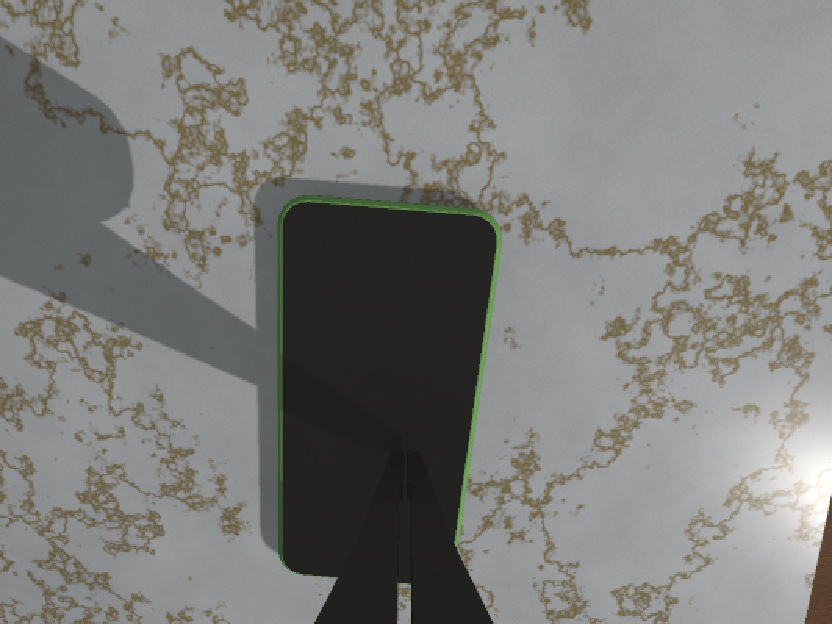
Up or down from the gripper's aim in the wrist cam: how far to the phone @ <376, 363>? Measure in cm. up 3.5 cm
Up or down from the gripper's aim in the wrist cam: how far to pixel <28, 200>? Measure in cm. up 8.8 cm
How far forward until the jaws are level with pixel <28, 200>? Measure in cm. approximately 1.5 cm
Tell me which way, left or right, the TCP should go for pixel <28, 200>. left
can u tell if the phone @ <376, 363> is left or right of gripper left
Work out how far the phone @ <376, 363> is from the camera's viewpoint. Measure in cm. approximately 17.3 cm
